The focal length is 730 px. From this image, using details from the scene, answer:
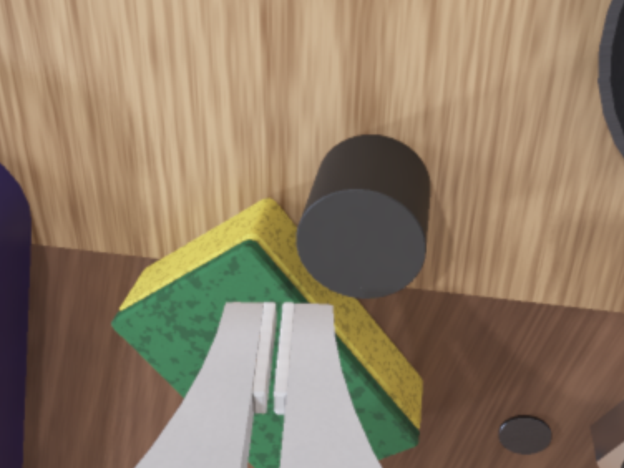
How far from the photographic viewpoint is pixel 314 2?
8.08 inches

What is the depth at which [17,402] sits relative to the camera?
0.311 m

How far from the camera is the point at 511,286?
0.806 feet

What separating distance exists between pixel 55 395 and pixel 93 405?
0.054ft

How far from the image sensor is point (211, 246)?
9.33 inches

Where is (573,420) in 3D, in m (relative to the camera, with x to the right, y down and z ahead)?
(0.098, 0.070, 0.274)

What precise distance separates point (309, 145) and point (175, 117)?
4.4cm

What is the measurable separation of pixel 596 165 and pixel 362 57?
0.077 metres

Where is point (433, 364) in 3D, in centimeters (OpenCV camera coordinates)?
(4.5, 4.8, 27.0)

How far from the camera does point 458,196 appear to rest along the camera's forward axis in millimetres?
231

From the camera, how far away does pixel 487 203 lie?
230 millimetres

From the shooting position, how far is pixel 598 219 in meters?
0.227

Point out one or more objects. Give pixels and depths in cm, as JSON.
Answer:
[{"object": "coin", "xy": [525, 433], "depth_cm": 27.9}, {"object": "cylinder", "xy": [365, 218], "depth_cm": 19.9}, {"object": "sponge", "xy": [263, 273], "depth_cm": 22.1}]

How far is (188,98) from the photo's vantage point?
0.229 m
